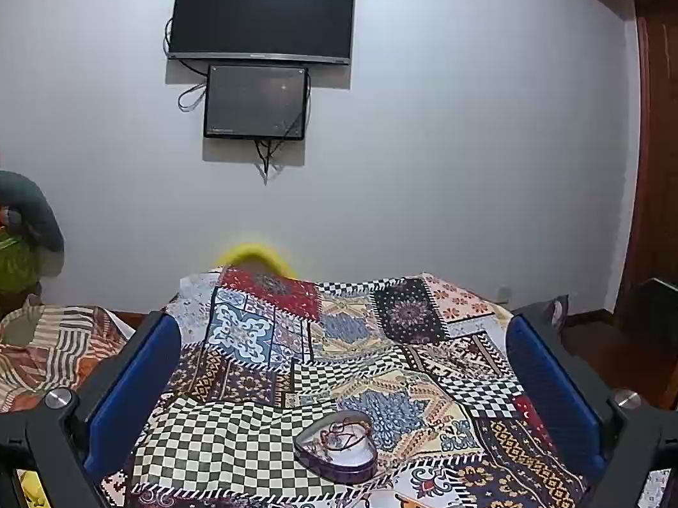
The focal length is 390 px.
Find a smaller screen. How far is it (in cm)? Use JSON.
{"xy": [257, 103], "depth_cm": 145.6}
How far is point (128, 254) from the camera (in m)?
1.521
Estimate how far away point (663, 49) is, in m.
1.529
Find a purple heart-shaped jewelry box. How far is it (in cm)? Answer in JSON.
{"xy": [337, 445], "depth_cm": 40.8}
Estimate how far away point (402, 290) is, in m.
1.005
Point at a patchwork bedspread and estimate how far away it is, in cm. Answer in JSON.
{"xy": [241, 438], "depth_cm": 43.1}
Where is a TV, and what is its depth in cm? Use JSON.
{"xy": [260, 13], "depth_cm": 140.3}
